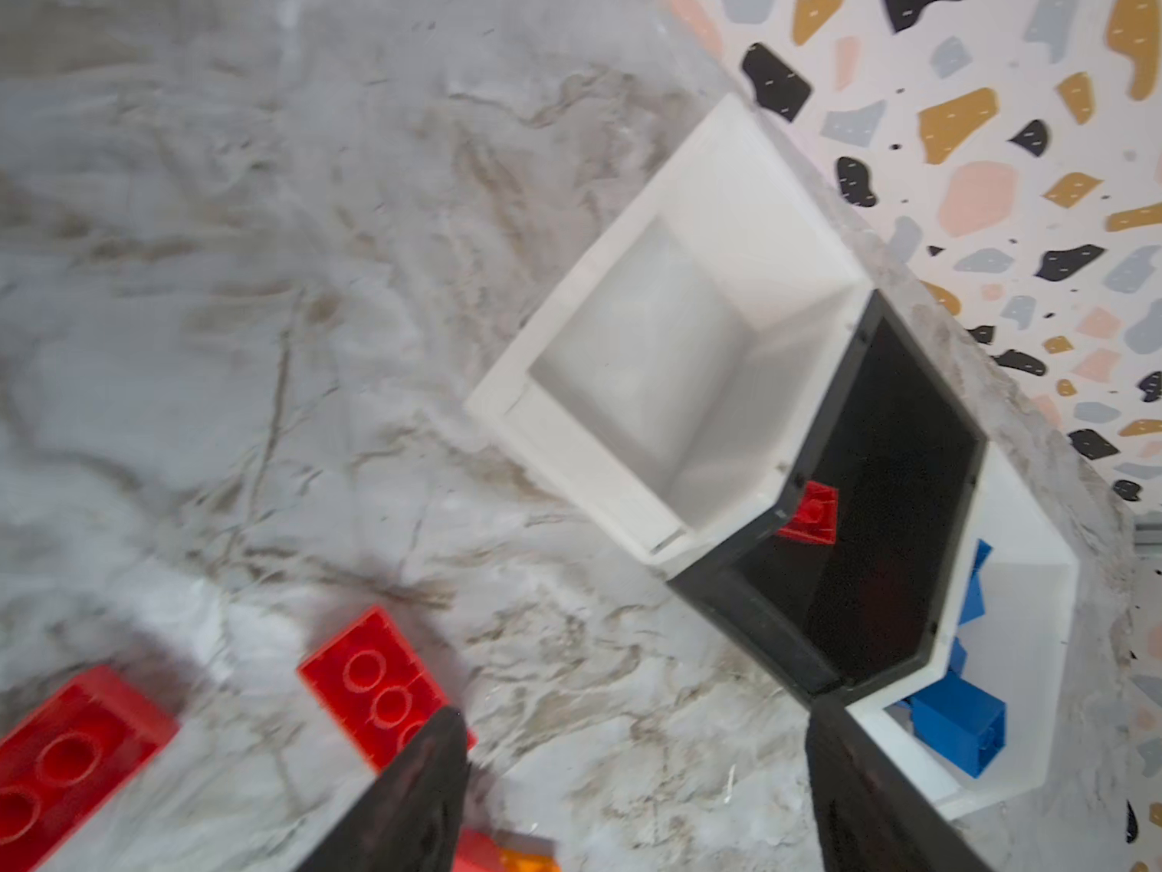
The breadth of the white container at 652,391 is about 12.0 centimetres.
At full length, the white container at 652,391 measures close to 18.6 centimetres.
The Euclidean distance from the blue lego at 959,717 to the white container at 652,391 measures 24.8 centimetres.
